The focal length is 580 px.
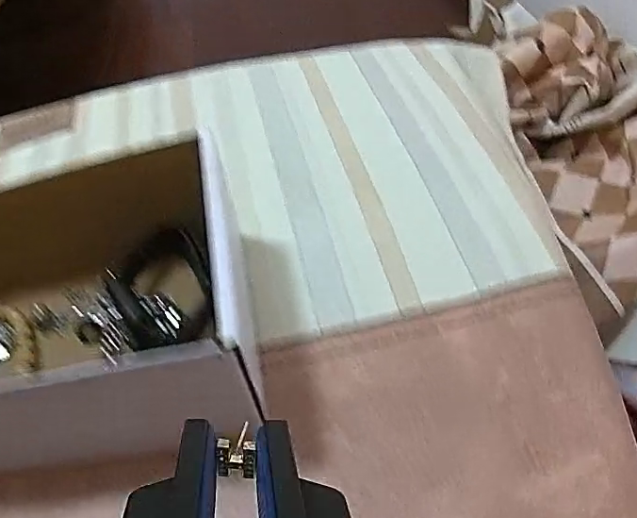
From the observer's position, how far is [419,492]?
210 mm

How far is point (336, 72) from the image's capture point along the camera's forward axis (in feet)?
1.34

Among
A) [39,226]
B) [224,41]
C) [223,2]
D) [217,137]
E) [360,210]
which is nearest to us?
[39,226]

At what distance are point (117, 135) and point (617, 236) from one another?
0.54 m

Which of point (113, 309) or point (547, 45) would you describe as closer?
point (113, 309)

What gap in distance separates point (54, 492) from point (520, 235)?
25.6cm

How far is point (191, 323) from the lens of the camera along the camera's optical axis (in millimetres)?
261

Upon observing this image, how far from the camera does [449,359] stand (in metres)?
0.25

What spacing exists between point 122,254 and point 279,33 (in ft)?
4.08

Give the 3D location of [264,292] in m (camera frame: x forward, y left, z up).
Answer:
(0.282, 0.026, -0.016)

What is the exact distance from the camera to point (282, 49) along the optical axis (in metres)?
1.34

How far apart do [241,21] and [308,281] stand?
54.19 inches

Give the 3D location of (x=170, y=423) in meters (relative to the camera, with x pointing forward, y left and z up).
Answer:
(0.211, 0.056, -0.063)

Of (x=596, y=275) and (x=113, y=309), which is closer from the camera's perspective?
(x=113, y=309)

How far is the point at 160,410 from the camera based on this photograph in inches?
8.00

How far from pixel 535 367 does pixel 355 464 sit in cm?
9.0

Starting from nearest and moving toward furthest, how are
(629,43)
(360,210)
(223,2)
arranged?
(360,210) < (629,43) < (223,2)

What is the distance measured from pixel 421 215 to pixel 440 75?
0.14m

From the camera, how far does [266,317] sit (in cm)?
27.2

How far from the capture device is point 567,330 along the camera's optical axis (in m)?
0.25

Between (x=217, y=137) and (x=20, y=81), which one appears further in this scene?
(x=20, y=81)

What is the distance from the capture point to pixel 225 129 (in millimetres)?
375

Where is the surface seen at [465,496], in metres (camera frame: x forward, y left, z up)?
(0.206, -0.059, -0.090)
